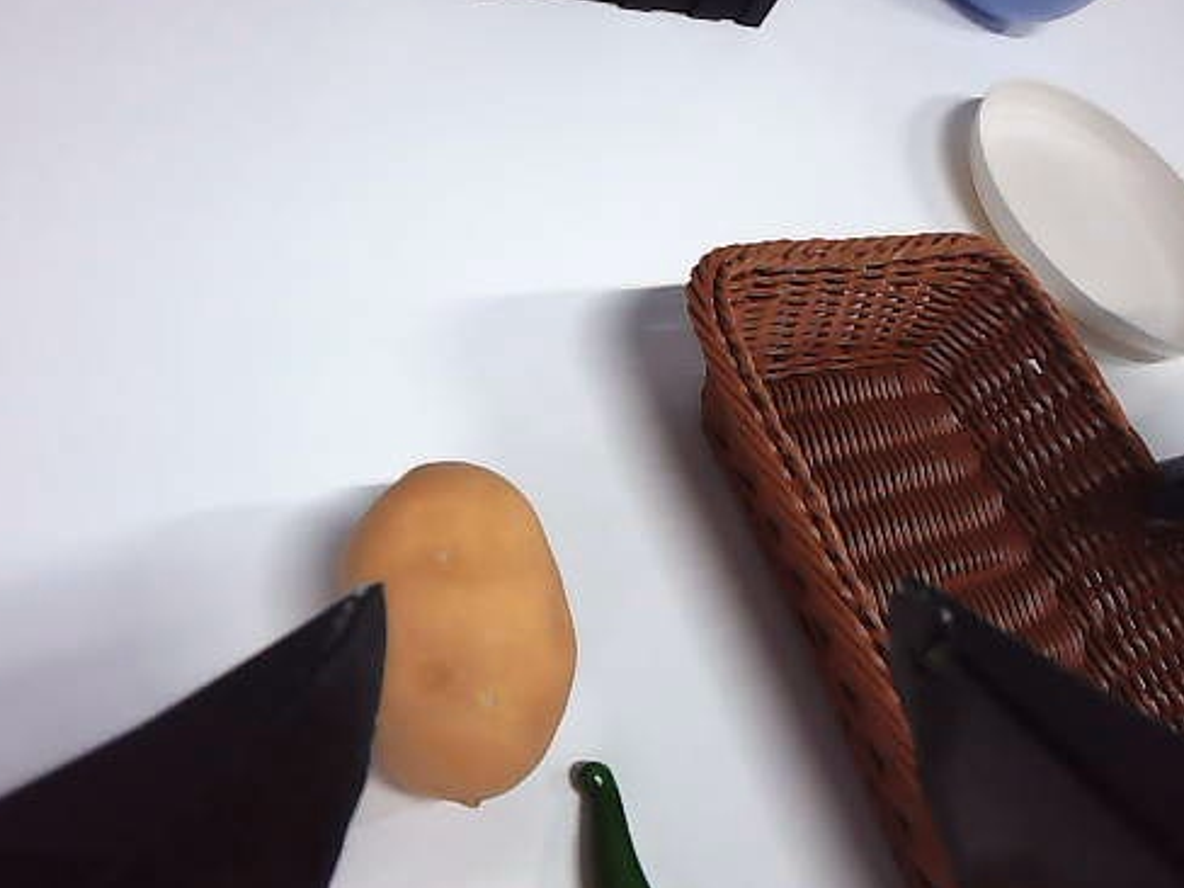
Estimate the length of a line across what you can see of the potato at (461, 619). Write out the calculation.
Real size: about 8.8 cm
Edges: (433, 463), (493, 795)
Apparent size = sqrt((493 - 433)^2 + (795 - 463)^2) = 337 px
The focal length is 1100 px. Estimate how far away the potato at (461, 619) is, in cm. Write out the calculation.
Depth = focal length * real size / apparent size = 1100 * 8.8 / 337 = 28.7 cm
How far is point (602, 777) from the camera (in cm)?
33.1
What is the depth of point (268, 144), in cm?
41.9
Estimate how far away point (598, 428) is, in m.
0.42
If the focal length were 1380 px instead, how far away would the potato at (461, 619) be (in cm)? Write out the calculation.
Depth = focal length * real size / apparent size = 1380 * 8.8 / 337 = 36.0 cm
